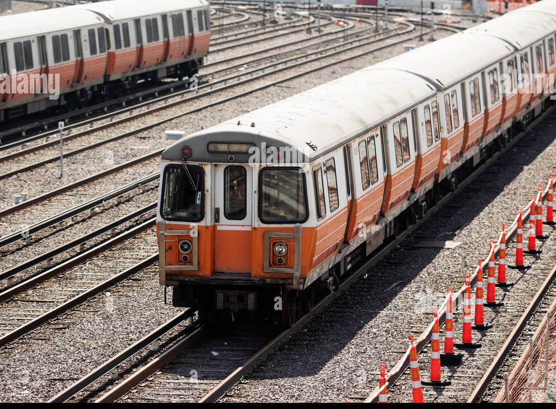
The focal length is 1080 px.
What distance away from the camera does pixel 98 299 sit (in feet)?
50.4

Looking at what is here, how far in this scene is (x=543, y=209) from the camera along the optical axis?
2042 cm

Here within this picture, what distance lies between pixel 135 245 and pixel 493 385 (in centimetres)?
763

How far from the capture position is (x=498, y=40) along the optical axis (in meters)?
25.0

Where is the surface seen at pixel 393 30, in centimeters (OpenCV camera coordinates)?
(510, -765, 4752)

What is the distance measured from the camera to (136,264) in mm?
16679

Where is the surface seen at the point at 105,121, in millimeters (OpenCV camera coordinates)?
(-4605, -2212, 28920)

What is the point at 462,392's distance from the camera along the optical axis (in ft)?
39.5

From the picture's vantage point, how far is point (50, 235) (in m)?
18.7

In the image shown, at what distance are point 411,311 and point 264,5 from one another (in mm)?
40485

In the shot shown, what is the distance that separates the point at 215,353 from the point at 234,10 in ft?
148

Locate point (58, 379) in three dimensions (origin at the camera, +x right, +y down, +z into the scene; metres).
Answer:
(-2.51, 2.00, 12.40)

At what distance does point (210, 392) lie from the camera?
11752 mm

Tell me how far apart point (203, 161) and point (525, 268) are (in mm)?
6278

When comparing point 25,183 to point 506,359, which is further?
point 25,183

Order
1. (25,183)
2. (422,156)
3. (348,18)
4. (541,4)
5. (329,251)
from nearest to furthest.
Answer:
(329,251) → (422,156) → (25,183) → (541,4) → (348,18)

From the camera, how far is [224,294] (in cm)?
1352

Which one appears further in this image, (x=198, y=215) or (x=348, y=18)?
(x=348, y=18)

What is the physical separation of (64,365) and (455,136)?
9.98m

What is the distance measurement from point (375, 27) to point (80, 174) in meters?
28.6

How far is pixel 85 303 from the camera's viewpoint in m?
15.2

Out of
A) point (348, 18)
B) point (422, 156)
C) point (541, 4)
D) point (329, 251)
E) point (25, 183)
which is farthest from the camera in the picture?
point (348, 18)
